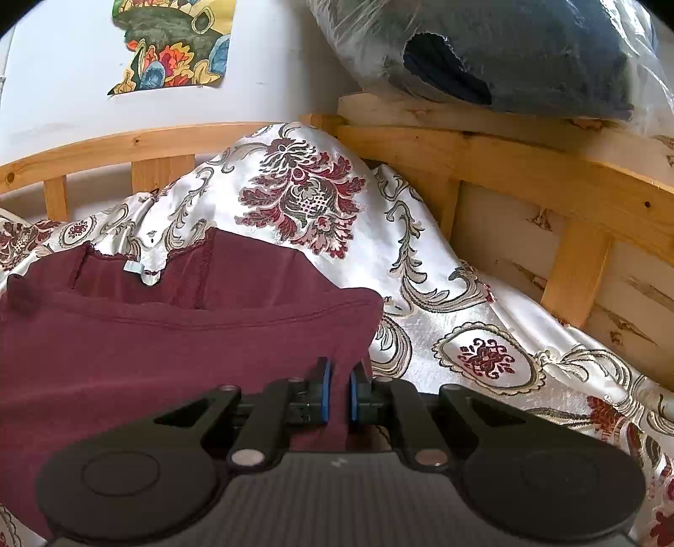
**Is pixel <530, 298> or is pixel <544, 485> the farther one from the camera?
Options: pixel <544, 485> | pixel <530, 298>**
pixel <530, 298>

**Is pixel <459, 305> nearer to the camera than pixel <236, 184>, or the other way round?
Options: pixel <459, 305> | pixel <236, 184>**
pixel <459, 305>

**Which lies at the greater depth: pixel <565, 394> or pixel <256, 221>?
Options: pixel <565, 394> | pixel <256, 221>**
pixel <256, 221>

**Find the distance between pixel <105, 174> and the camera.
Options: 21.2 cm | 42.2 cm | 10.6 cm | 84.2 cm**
42.2 cm

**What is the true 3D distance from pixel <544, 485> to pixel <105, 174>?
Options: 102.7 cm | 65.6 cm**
65.6 cm

